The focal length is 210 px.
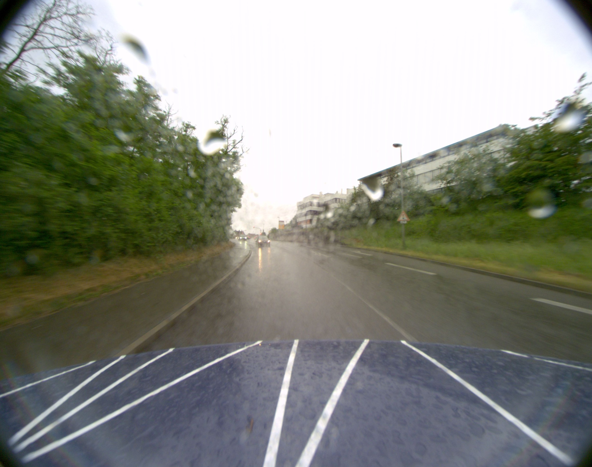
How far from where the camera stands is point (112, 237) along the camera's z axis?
5724 mm

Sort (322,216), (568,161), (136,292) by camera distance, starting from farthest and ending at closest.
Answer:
(322,216), (568,161), (136,292)

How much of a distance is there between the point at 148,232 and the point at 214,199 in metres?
11.2

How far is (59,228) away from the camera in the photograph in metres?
4.75

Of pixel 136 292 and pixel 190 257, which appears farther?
pixel 190 257

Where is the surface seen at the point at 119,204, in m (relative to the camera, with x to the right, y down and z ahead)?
(-5.44, -0.96, 6.36)

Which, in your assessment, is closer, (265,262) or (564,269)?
(564,269)

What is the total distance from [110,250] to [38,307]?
2.36 meters

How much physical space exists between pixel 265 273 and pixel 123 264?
4.95m

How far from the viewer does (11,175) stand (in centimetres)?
457

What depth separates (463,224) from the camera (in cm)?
1329

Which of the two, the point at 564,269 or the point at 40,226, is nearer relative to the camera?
the point at 40,226

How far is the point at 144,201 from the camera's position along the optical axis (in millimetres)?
8930

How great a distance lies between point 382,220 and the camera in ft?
84.7

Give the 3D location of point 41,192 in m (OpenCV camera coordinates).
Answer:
(-5.56, -0.94, 4.52)

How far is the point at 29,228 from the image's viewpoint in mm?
4128

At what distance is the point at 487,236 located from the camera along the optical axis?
43.2ft

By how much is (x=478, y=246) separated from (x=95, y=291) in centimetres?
1480

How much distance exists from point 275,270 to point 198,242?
6.15 m

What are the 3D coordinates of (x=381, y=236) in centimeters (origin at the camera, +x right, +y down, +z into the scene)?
(853, 6, 2110)

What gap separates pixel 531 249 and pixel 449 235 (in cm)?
578

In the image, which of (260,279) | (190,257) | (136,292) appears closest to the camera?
(136,292)

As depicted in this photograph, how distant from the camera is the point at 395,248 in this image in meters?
16.6
